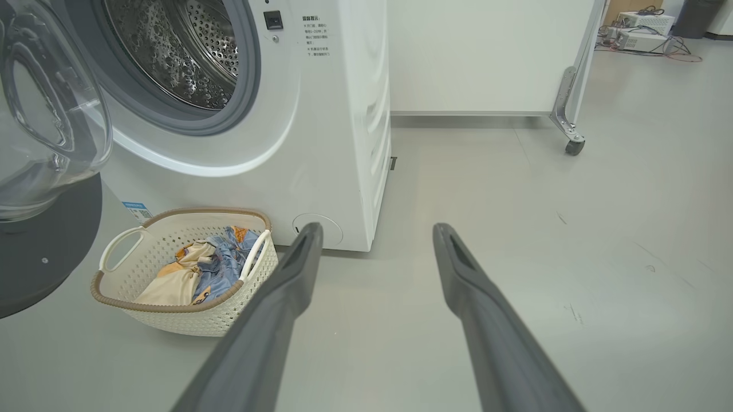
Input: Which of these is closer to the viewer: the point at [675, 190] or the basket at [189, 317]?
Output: the basket at [189, 317]
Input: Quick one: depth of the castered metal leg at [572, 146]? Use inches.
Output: 34.9 in
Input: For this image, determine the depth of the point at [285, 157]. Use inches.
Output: 19.0 in
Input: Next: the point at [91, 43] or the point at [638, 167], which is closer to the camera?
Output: the point at [91, 43]
